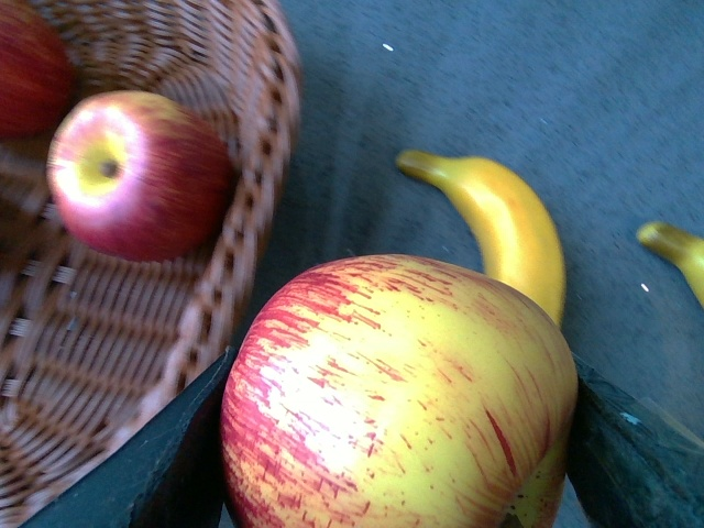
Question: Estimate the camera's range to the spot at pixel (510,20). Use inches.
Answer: 12.0 in

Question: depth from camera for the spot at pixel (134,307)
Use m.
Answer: 0.219 m

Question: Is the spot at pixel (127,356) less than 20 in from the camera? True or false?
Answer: True

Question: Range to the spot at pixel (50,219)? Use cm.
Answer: 22.9 cm

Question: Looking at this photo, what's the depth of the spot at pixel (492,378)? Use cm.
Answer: 6.6 cm

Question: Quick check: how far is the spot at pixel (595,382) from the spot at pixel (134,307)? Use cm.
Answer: 20.6 cm

